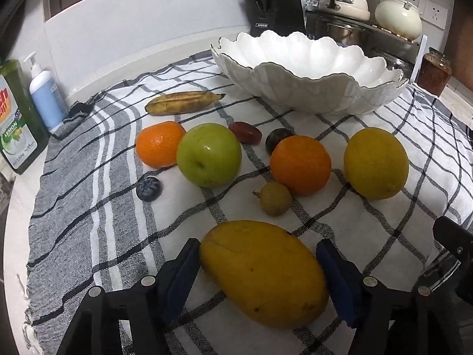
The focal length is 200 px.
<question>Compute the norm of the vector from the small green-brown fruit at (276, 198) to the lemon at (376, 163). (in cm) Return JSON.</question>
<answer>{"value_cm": 7.4}</answer>
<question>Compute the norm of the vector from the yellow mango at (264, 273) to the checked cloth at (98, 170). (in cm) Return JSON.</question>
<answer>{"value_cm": 20.5}</answer>
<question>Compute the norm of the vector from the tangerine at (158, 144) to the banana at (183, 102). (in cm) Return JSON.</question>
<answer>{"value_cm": 9.4}</answer>
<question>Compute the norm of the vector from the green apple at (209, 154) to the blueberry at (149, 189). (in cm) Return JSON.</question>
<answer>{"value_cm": 6.1}</answer>
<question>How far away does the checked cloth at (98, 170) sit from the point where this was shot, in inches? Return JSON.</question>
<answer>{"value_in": 6.6}</answer>
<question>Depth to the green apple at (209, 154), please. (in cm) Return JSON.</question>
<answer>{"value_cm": 12.8}</answer>
